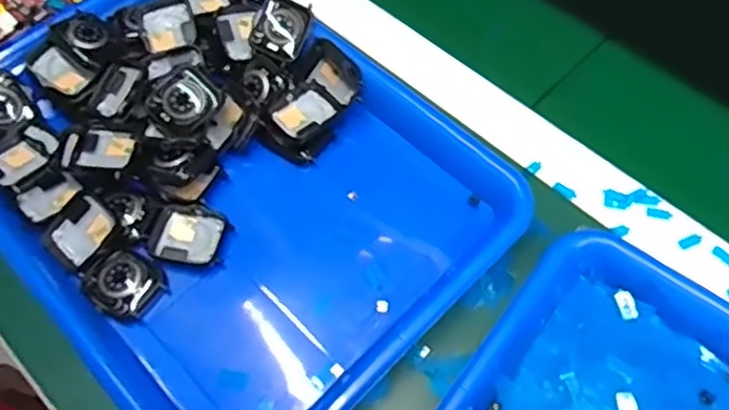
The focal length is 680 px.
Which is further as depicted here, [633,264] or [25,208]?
[25,208]

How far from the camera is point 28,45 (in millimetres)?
472

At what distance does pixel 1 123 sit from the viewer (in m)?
0.455

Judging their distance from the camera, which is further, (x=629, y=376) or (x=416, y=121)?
(x=416, y=121)

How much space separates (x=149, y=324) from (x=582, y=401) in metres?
0.248

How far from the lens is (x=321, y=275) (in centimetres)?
41.1

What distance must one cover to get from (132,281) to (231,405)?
0.305 feet

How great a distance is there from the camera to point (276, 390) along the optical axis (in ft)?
1.237

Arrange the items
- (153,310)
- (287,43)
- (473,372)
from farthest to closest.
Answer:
(287,43) → (153,310) → (473,372)

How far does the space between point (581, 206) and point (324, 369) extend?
0.189 meters

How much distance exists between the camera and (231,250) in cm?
41.6

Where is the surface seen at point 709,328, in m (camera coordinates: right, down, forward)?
(0.191, 0.068, 0.371)

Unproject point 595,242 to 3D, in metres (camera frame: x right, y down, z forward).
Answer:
(0.132, 0.021, 0.383)

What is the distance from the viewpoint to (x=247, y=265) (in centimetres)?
41.4

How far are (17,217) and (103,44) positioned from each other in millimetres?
125

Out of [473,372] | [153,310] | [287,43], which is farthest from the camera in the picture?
[287,43]

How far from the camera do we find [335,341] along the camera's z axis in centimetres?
39.0

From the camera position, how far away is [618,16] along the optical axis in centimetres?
106.5

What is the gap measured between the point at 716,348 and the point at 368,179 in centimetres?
22.5

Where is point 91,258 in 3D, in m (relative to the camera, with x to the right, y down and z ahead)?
(-0.162, 0.031, 0.410)

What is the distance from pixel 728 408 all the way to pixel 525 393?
4.19 inches

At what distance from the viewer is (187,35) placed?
0.467 m

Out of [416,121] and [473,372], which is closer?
[473,372]
